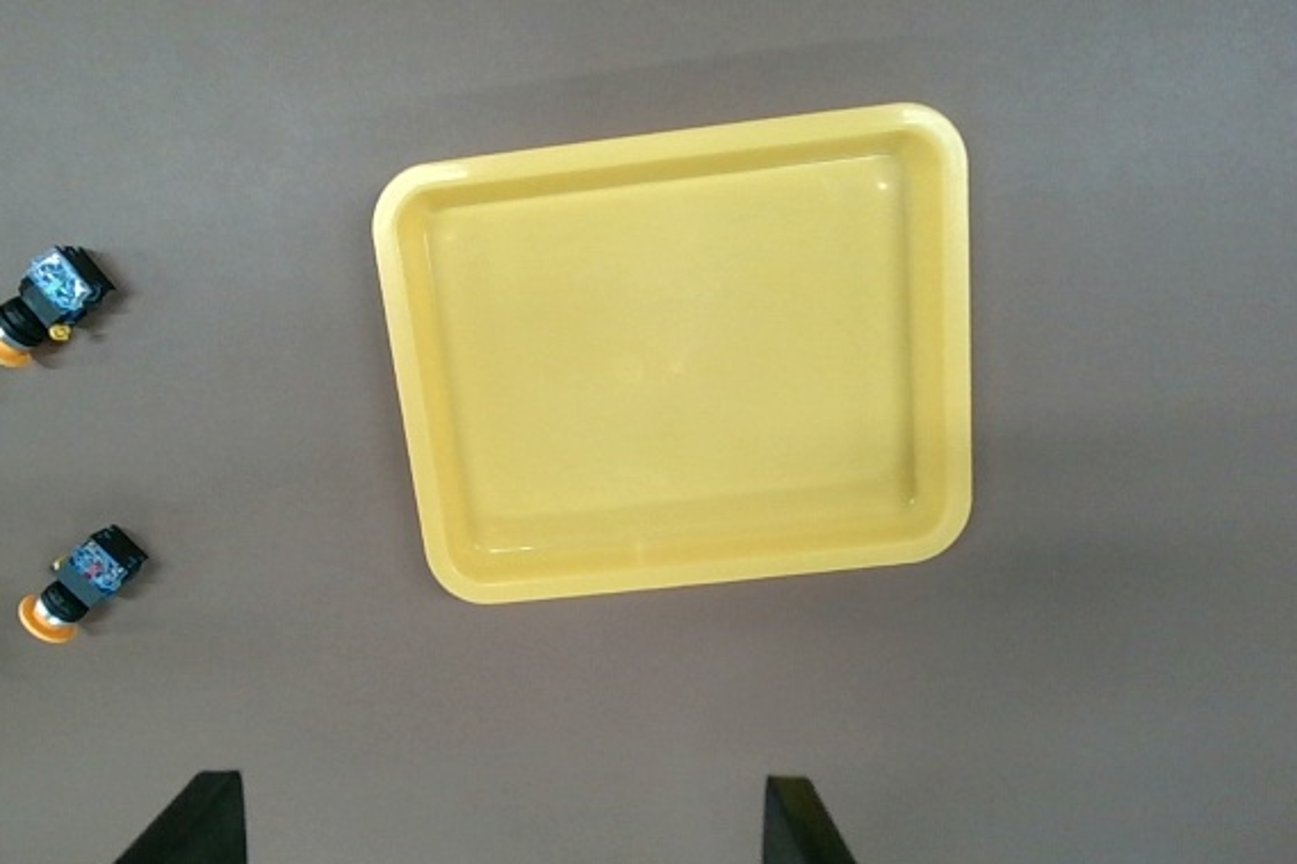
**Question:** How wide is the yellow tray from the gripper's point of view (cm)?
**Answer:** Roughly 33.3 cm.

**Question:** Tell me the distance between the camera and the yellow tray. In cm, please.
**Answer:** Roughly 53.9 cm.

